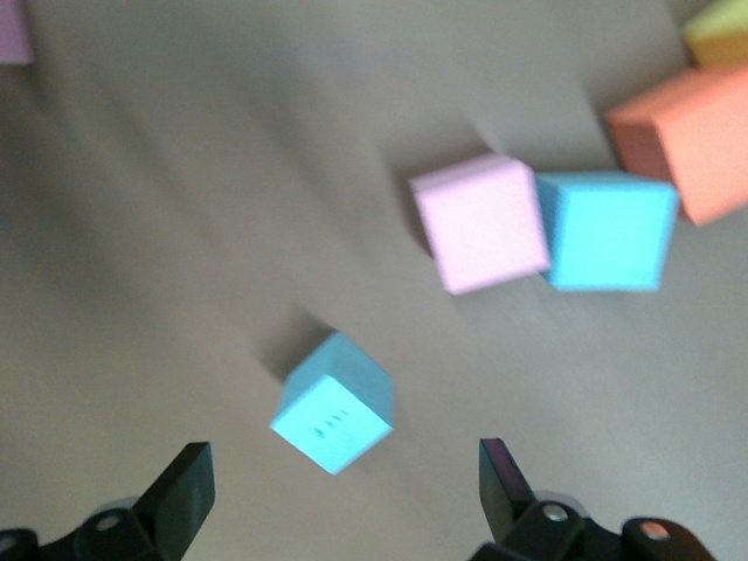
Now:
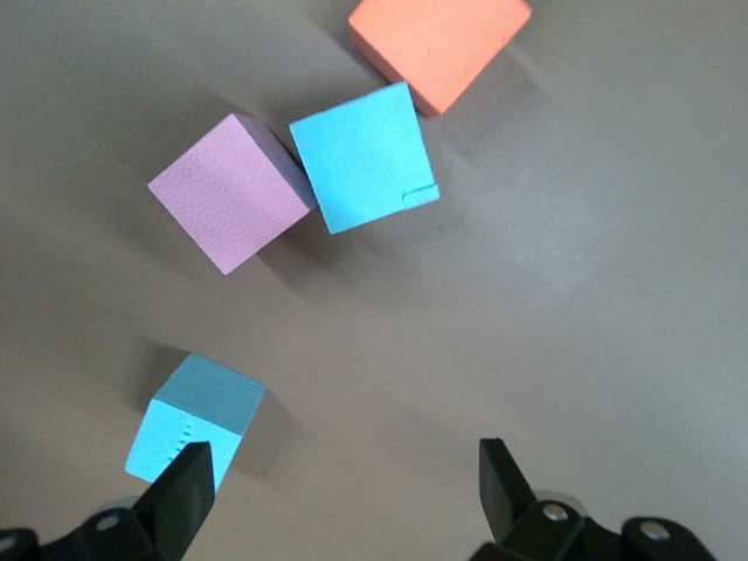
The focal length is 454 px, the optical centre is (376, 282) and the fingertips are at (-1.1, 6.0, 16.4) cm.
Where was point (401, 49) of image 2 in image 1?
[688, 161]
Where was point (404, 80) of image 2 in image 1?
[675, 183]
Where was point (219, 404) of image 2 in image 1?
[369, 391]
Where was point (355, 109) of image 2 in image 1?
[624, 195]
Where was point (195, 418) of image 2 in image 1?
[357, 401]
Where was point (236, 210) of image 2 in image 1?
[485, 242]
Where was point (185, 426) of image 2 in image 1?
[345, 405]
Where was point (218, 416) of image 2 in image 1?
[371, 402]
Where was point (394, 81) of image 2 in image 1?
[648, 175]
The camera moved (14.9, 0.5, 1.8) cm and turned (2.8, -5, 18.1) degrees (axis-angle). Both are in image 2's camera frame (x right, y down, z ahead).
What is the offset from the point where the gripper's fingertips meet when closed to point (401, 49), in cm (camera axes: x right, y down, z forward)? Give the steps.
In image 1: (688, 161)
Lens distortion: small
With the camera's turn undone = (688, 161) rotated by (-2.8, 5, -18.1) degrees = (690, 77)
Disparity in x = 690 - 401 = 289 px
Pixels from centre = 690 - 376 = 314 px
Depth = (focal length · move right - pixels from centre · move ahead) / disparity = (454 · 14.9 - 314 · 1.8) / 289 = (6764.6 - 565.2) / 289 = 6199.4 / 289 = 21.5 cm
Right of the camera = (x - centre x) · depth / focal length = (401 - 376) · 21.5 / 454 = 1.2 cm
Down from the camera = (y - centre y) · depth / focal length = (49 - 282) · 21.5 / 454 = -11.0 cm
From the fingertips = (right, down, depth) - fingertips = (1.2, -11.0, 21.5) - (-1.1, 6.0, 16.4) = (2.3, -17.0, 5.1) cm
If I closed now, would that point be between the fingertips? no
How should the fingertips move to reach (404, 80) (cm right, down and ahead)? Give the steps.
In image 1: (675, 183)
Lens distortion: small
With the camera's turn undone = (675, 183) rotated by (-2.8, 5, -18.1) degrees = (684, 103)
Disparity in x = 684 - 404 = 280 px
Pixels from centre = 684 - 376 = 308 px
Depth = (focal length · move right - pixels from centre · move ahead) / disparity = (454 · 14.9 - 308 · 1.8) / 280 = (6764.6 - 554.4) / 280 = 6210.2 / 280 = 22.2 cm
Right of the camera = (x - centre x) · depth / focal length = (404 - 376) · 22.2 / 454 = 1.4 cm
Down from the camera = (y - centre y) · depth / focal length = (80 - 282) · 22.2 / 454 = -9.9 cm
From the fingertips = (right, down, depth) - fingertips = (1.4, -9.9, 22.2) - (-1.1, 6.0, 16.4) = (2.5, -15.9, 5.8) cm
If I closed now, would that point be between the fingertips? no
